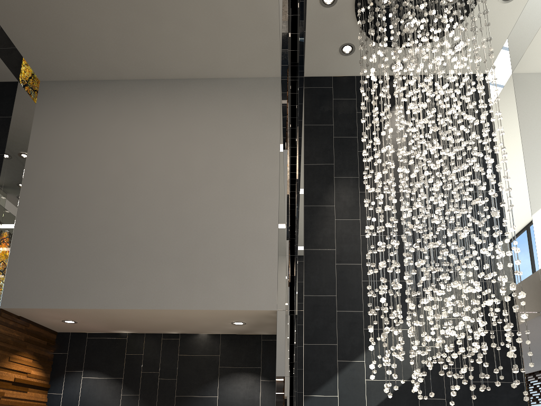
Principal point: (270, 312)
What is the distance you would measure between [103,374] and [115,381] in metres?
0.20

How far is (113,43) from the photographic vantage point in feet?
17.9

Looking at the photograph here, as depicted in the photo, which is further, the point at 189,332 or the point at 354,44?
the point at 189,332

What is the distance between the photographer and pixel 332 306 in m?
5.10

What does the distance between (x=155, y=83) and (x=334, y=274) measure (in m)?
3.51

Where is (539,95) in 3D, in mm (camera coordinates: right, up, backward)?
(3354, 2703, -5676)

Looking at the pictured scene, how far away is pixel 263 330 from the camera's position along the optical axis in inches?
241

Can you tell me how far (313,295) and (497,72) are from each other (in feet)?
12.4

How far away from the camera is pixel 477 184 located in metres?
3.95

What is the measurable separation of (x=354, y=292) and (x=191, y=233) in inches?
79.8

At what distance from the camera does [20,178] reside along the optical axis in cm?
570

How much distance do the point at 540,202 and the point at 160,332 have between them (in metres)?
5.08

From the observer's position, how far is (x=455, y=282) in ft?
11.7

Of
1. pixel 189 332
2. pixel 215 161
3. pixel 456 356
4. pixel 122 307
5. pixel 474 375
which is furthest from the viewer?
pixel 189 332

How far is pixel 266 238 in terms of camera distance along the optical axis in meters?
5.34

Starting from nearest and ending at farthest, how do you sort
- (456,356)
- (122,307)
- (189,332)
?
(456,356) → (122,307) → (189,332)

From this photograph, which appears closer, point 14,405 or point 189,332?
point 14,405

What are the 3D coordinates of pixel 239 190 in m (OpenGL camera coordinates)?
(-0.38, 1.48, -5.52)

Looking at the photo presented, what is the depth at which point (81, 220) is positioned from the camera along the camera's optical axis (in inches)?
217

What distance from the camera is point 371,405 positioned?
4.80 m

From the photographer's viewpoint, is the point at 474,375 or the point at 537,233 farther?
the point at 537,233

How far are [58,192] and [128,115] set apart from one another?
52.5 inches

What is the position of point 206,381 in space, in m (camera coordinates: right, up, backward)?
(-0.88, -0.95, -6.24)
